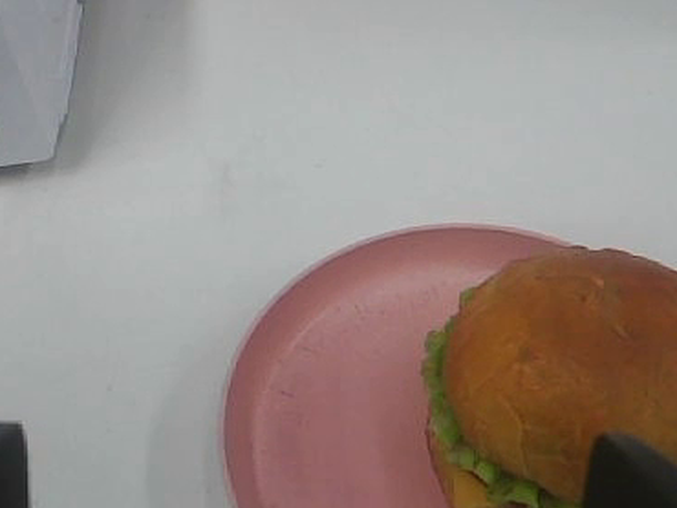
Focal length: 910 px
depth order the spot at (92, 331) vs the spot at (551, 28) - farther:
spot at (551, 28)
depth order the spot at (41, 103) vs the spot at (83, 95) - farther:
spot at (83, 95)
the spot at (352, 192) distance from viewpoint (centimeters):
50
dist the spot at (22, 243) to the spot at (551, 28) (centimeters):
35
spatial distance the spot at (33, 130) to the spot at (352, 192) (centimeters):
18
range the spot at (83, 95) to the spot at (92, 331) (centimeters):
19
